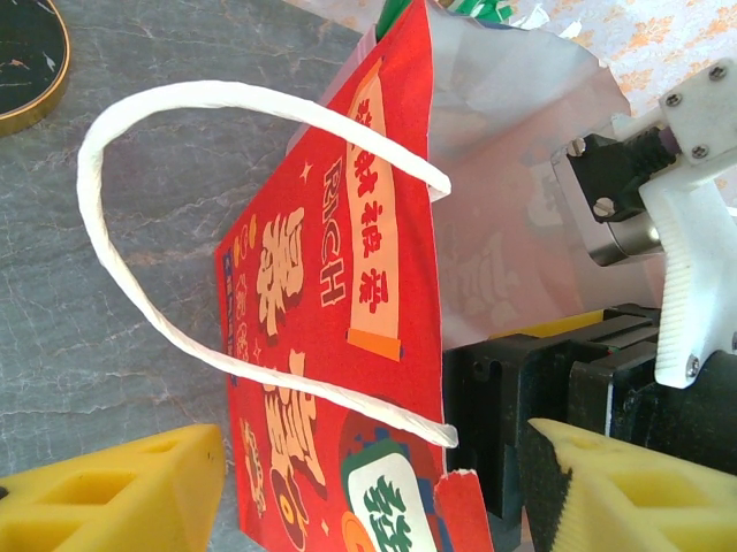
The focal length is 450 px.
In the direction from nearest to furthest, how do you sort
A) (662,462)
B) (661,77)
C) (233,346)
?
(662,462), (233,346), (661,77)

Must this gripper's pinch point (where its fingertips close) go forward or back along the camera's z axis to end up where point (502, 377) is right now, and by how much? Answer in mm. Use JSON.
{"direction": "forward", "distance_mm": 18}

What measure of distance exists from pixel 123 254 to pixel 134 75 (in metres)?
0.158

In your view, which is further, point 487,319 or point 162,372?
point 162,372

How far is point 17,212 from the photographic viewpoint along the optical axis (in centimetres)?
30.1

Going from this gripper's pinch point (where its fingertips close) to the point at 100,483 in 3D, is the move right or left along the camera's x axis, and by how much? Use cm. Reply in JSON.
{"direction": "left", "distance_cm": 4.4}

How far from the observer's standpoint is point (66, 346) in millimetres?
293

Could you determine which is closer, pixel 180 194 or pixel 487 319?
pixel 487 319

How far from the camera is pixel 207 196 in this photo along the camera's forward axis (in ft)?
1.228

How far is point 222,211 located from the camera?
14.86 inches

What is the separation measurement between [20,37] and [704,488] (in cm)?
43.0

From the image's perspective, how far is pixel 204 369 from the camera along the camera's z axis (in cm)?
33.3

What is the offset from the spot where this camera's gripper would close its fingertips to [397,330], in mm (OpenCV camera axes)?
(9, -20, 34)

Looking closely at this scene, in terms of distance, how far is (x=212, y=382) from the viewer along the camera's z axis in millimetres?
334

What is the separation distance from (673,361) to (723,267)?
0.031 metres

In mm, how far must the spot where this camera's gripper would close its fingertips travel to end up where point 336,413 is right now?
75

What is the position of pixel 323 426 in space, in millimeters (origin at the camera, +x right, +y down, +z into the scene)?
(-16, 59, 178)

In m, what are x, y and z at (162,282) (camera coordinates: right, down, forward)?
(-0.149, 0.004, 0.337)

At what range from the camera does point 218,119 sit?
400mm

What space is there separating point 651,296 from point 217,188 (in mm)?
321

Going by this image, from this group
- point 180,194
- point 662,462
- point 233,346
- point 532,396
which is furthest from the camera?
point 180,194

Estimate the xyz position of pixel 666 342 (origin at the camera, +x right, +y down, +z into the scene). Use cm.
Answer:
(7.6, 1.6, 11.3)

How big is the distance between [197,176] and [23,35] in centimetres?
14.6

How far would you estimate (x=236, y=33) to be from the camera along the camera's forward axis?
43.9cm

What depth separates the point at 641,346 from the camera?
4.75 inches

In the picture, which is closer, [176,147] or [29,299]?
[29,299]

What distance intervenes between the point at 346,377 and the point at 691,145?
11.9cm
